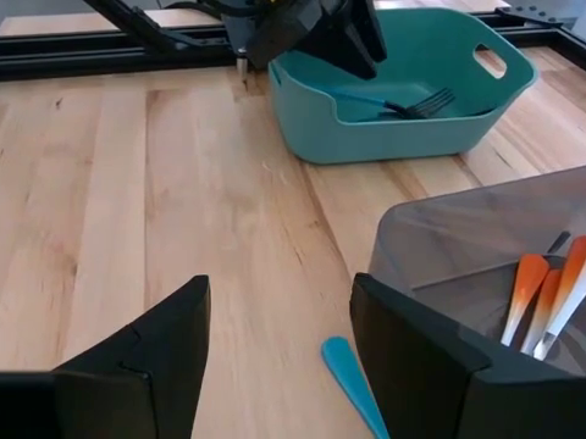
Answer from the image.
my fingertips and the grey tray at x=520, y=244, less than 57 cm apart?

Yes

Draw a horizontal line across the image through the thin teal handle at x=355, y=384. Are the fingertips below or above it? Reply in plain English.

The fingertips appear above the thin teal handle at x=355, y=384 in the image.

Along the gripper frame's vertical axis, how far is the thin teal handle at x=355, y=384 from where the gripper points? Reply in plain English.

The up/down move of the end effector in its own frame that lines it up with the thin teal handle at x=355, y=384 is 10.9 cm down.

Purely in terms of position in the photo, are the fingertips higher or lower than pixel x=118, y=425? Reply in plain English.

The fingertips are higher in the photo.

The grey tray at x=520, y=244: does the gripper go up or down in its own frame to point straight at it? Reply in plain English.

For pointing at the grey tray at x=520, y=244, the required vertical shift in the gripper's frame is down.

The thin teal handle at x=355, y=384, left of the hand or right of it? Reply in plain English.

Horizontally, the thin teal handle at x=355, y=384 is offset from the gripper to the right.

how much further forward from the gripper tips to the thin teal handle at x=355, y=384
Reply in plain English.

Projected onto the approach axis, the distance from the fingertips to the thin teal handle at x=355, y=384 comes to 8.1 cm.

